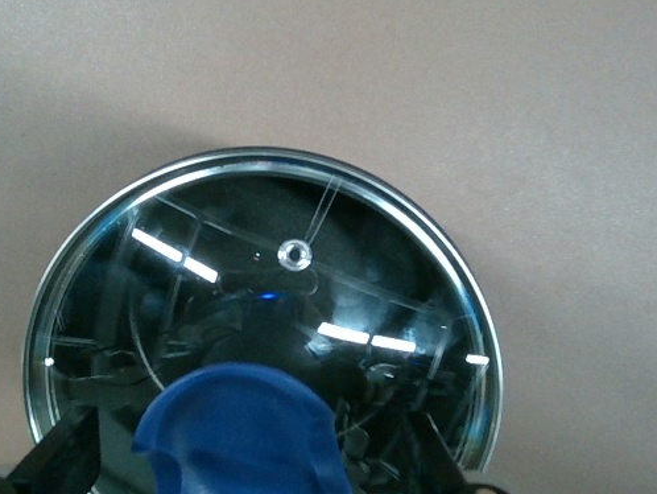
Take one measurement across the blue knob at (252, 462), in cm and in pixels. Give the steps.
Actual size ≈ 5.0 cm
Endpoints: (155, 489), (336, 440)
Size in pixels = √((336 − 155)² + (489 − 440)²) = 188 px
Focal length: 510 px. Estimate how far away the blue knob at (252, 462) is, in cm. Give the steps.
Depth = focal length × actual size ÷ size in pixels = 510 × 5.0 ÷ 188 = 13.6 cm
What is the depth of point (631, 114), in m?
0.244
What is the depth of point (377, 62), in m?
0.246
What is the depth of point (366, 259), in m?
0.199
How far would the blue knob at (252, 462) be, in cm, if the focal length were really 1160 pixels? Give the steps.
Depth = focal length × actual size ÷ size in pixels = 1160 × 5.0 ÷ 188 = 30.9 cm
